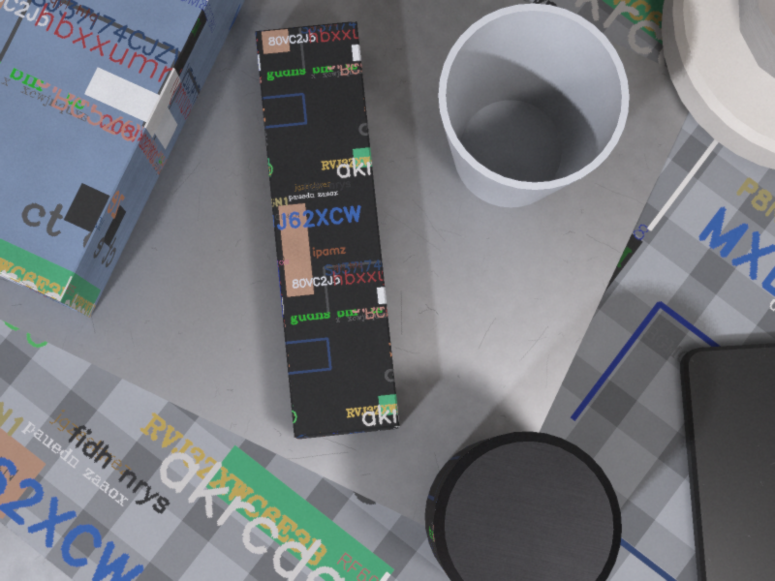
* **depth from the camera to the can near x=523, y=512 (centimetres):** 57
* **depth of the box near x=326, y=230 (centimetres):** 66
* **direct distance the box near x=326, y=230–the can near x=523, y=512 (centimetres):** 16
